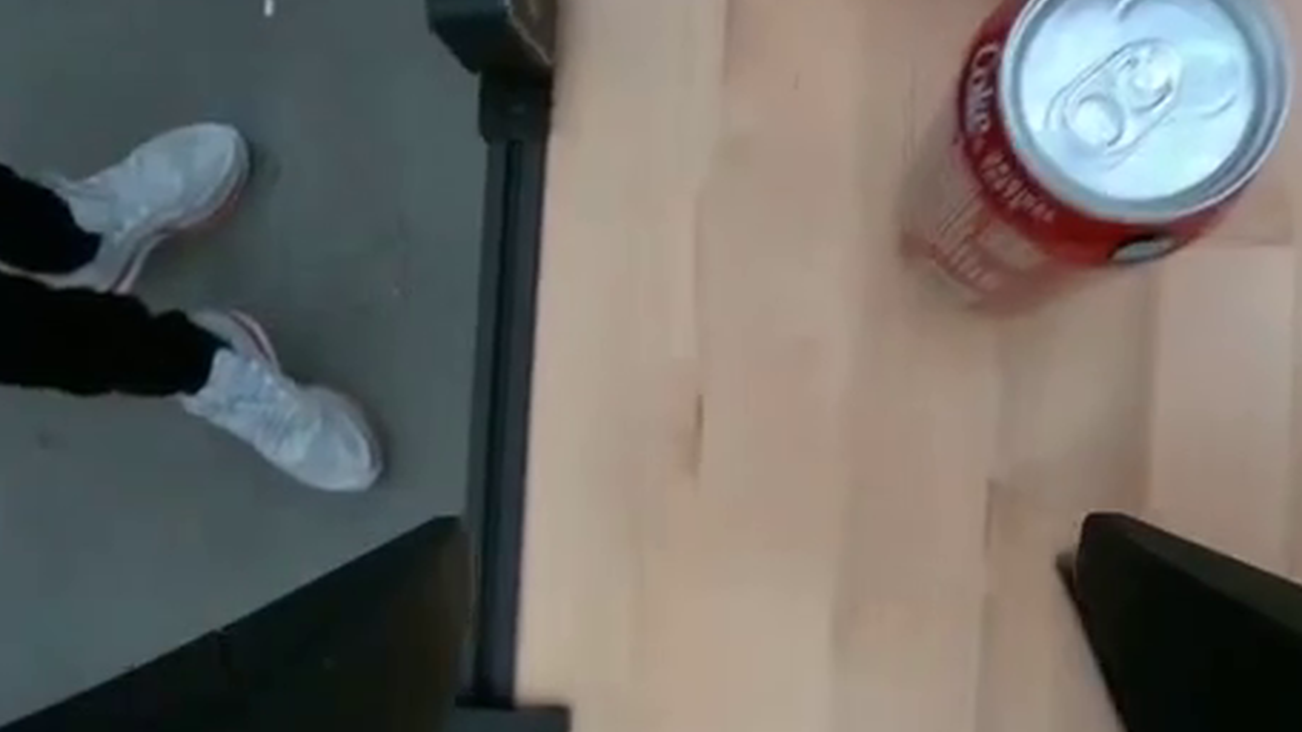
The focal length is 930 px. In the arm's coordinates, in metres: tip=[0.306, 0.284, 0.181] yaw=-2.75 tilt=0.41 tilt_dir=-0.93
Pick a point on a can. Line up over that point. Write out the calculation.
Can: at (1123, 95)
Spot straight below the gripper: (797, 471)
Offset right in the picture ~ 0.063 m
Offset up in the picture ~ 0.078 m
Picture right, in the arm's axes = (cos(yaw), sin(yaw)) = (cos(-2.75), sin(-2.75)) = (-0.924, -0.382)
Picture up, in the arm's axes = (-sin(yaw), cos(yaw)) = (0.382, -0.924)
Move = offset right * picture right + offset up * picture up = 0.063 * (-0.924, -0.382) + 0.078 * (0.382, -0.924) = (-0.028, -0.096) m
Target = tip + move = (0.306, 0.284) + (-0.028, -0.096) = (0.278, 0.188) m
Distance to move = sqrt((-0.028)**2 + (-0.096)**2) = 0.100 m
Lined up to begin with (within 0.02 m)? 0.100 >= 0.02, so no
